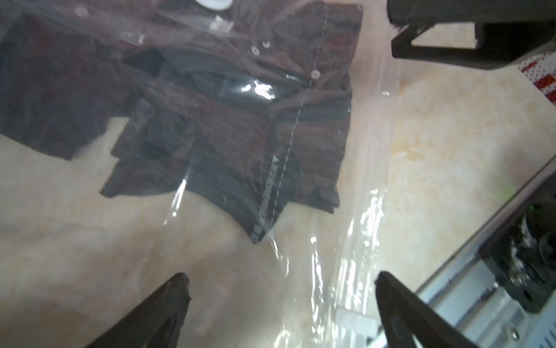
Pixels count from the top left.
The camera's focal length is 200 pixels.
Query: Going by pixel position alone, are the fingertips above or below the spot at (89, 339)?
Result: above
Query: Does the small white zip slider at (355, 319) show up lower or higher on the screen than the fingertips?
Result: lower
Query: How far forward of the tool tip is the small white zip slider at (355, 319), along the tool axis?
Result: 4.3cm
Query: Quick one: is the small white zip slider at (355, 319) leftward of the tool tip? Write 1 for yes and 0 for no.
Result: 0
